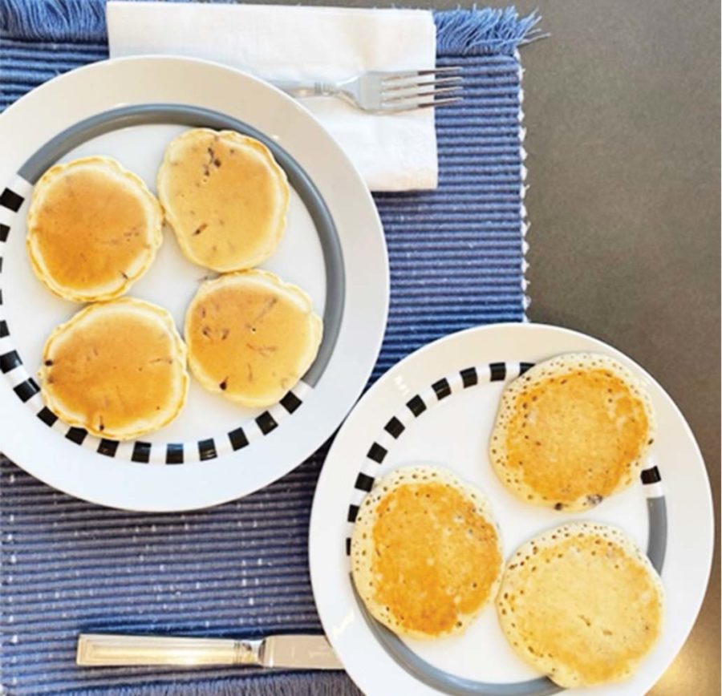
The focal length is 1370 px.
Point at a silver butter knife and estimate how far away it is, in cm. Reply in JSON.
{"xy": [207, 650], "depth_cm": 77.8}
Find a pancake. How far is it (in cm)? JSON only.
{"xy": [425, 552], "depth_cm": 77.2}
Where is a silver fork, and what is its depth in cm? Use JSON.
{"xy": [386, 89], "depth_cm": 78.8}
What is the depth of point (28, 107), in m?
0.740
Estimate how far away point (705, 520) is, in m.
0.798
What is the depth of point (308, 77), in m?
0.786
